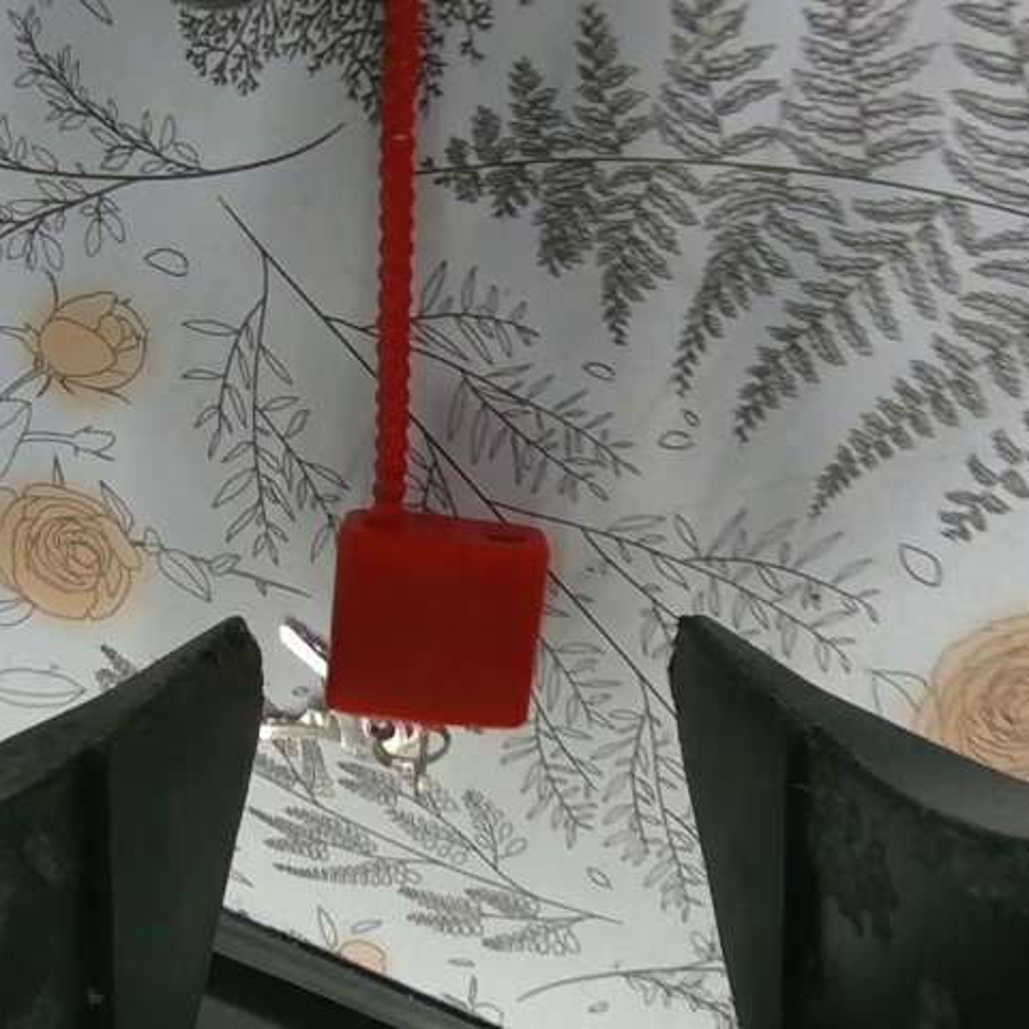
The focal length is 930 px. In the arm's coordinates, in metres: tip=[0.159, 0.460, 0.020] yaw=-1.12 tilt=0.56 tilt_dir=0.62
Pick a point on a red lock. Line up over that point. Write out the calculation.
Red lock: at (438, 577)
Spot straight below the gripper: (464, 638)
Offset right in the picture ≈ -0.003 m
Offset up in the picture ≈ 0.012 m
Picture right, in the arm's axes = (cos(yaw), sin(yaw)) = (cos(-1.12), sin(-1.12)) = (0.436, -0.900)
Picture up, in the arm's axes = (-sin(yaw), cos(yaw)) = (0.900, 0.436)
Move = offset right × picture right + offset up × picture up = -0.003 × (0.436, -0.900) + 0.012 × (0.900, 0.436) = (0.009, 0.008) m
Target = tip + move = (0.159, 0.460) + (0.009, 0.008) = (0.168, 0.468) m
Distance to move = √(0.009² + 0.008²) = 0.012 m
Lined up already (within 0.02 m)? 0.012 < 0.02, so yes
